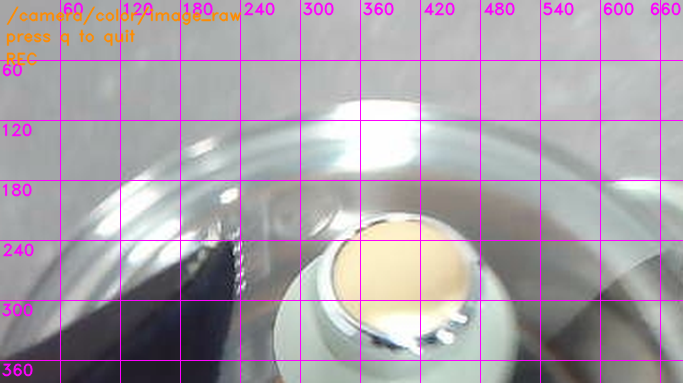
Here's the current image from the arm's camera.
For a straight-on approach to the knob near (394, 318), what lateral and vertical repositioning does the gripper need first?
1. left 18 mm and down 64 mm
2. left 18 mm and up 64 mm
1. left 18 mm and down 64 mm
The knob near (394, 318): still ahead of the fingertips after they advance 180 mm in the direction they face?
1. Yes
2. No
2. No
